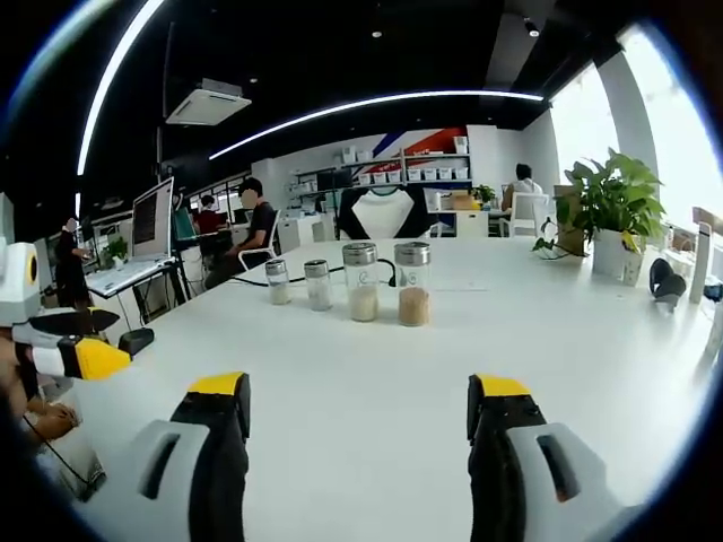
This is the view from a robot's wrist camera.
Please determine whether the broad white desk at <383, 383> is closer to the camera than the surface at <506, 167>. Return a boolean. True
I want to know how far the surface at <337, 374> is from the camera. 10.8 inches
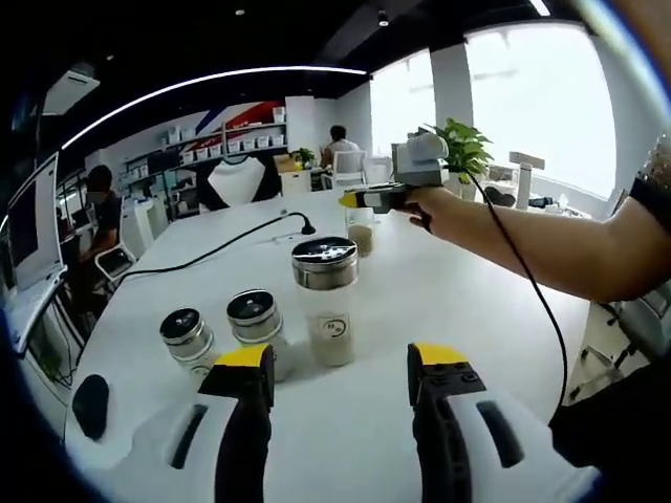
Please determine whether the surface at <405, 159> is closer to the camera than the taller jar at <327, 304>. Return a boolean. False
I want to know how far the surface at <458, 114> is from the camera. 83.4 inches
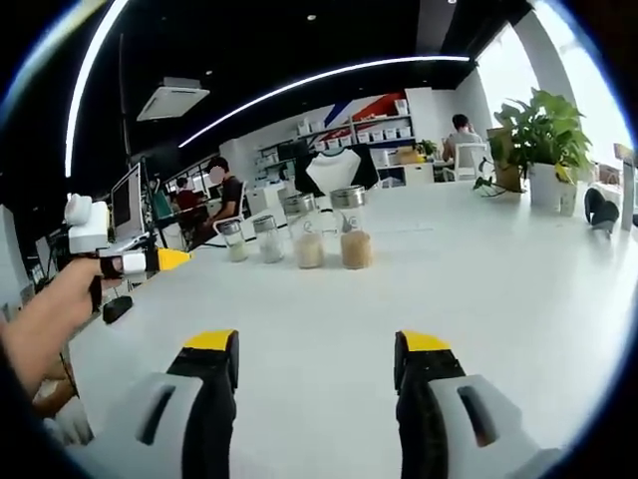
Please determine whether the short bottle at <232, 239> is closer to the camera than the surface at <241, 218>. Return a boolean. True
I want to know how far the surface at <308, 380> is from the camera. 6.2 inches
